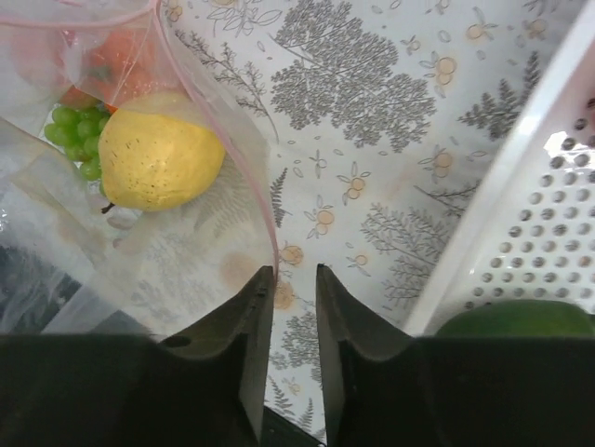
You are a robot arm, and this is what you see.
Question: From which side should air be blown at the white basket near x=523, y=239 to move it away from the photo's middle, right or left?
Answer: left

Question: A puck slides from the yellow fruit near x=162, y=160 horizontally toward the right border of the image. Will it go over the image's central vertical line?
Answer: yes

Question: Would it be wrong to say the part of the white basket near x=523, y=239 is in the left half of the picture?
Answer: yes

